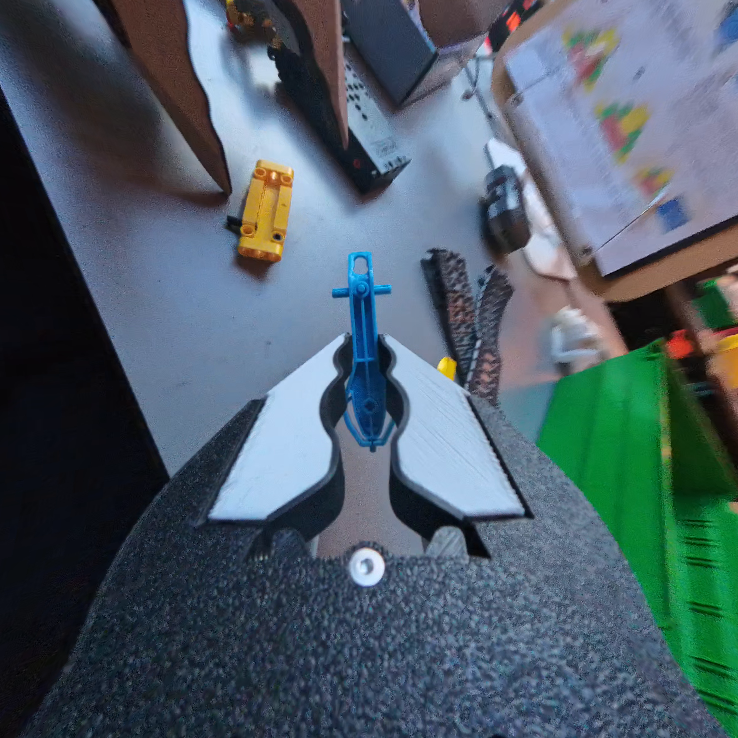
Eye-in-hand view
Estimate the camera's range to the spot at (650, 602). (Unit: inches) 5.9 inches
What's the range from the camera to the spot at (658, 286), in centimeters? 35.7 centimeters
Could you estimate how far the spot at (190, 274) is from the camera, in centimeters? 15.7 centimeters
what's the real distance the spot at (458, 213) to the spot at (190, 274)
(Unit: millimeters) 296 millimeters
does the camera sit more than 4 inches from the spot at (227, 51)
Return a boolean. True
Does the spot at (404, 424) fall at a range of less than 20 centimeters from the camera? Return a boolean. True
